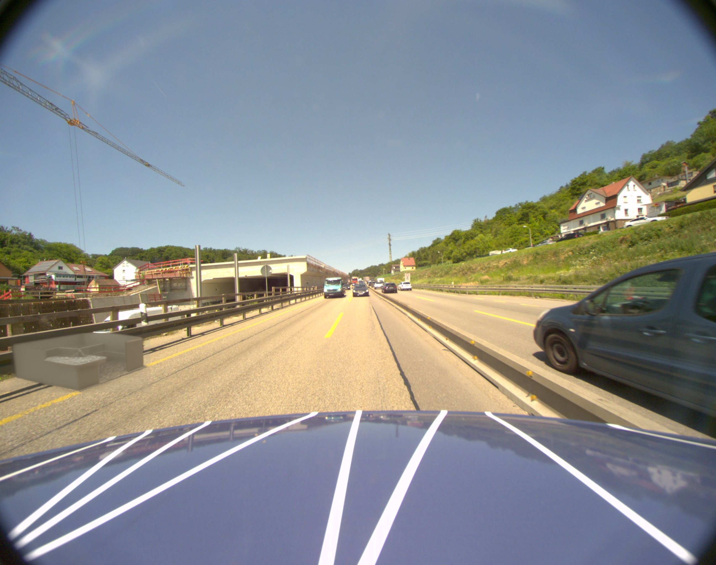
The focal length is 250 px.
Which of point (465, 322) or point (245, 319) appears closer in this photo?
point (465, 322)

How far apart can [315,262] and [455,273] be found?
132ft

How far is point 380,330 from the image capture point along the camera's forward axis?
866cm

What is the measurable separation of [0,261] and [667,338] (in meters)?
120

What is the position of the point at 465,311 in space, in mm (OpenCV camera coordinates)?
(5384, 1326, 12801)

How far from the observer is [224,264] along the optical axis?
135 feet

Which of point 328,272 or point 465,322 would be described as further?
point 328,272

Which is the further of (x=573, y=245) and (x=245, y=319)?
(x=573, y=245)

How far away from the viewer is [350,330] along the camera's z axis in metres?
8.84

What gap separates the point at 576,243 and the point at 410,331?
46669 mm

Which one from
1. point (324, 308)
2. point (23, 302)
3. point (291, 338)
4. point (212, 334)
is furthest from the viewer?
point (23, 302)

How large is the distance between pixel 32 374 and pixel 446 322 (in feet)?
34.2

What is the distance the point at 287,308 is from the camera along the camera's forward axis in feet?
59.9

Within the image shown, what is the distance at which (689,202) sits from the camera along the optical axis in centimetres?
4177

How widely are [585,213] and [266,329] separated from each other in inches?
3012

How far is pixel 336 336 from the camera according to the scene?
26.0ft

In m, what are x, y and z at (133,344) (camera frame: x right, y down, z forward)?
(-5.32, 1.39, 5.92)

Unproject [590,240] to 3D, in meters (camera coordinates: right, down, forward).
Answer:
(34.72, -6.77, 37.81)

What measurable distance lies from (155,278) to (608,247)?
2463 inches

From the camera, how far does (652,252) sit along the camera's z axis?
23610 millimetres

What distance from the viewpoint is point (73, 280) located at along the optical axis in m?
76.4

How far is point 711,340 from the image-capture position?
223cm

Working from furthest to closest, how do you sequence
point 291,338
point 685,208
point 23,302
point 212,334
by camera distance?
point 685,208
point 23,302
point 212,334
point 291,338
